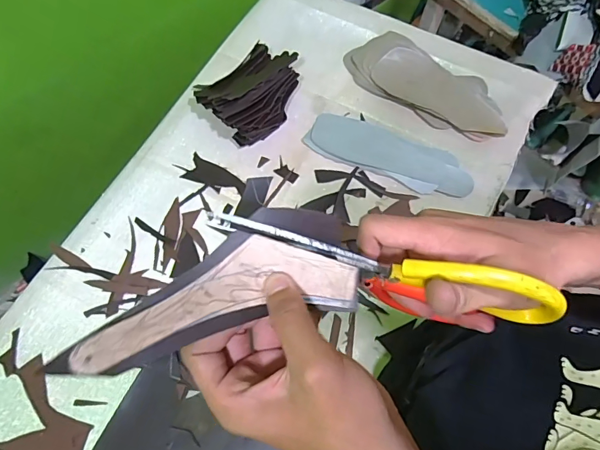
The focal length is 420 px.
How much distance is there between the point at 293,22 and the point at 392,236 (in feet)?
2.414

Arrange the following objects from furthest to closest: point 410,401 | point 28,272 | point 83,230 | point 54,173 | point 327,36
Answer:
1. point 28,272
2. point 54,173
3. point 327,36
4. point 83,230
5. point 410,401

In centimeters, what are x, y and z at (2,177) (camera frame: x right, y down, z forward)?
(-73.7, -11.7, 104.4)

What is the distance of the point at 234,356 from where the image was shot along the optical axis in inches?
10.04

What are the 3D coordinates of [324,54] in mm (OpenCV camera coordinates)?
(49, -343, 848)

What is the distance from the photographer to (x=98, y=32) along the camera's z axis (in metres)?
1.012

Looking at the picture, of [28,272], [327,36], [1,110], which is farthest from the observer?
[28,272]

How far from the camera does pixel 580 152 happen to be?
3.407ft

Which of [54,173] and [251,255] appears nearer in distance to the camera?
[251,255]

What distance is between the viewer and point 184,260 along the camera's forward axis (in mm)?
674

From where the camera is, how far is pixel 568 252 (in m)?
0.269

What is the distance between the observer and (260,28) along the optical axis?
85.2cm

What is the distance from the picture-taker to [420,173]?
73.2cm

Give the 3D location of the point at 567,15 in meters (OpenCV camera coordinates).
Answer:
(0.604, -0.475, 0.953)

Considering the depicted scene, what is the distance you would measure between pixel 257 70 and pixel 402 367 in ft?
1.779

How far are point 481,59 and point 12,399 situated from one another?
3.171 feet

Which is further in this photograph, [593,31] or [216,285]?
[593,31]

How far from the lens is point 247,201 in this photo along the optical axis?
72.7cm

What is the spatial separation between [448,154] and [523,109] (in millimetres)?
178

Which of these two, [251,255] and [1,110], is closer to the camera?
[251,255]

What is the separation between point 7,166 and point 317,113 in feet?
2.606

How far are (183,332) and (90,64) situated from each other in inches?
41.35

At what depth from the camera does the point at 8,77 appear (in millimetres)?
947
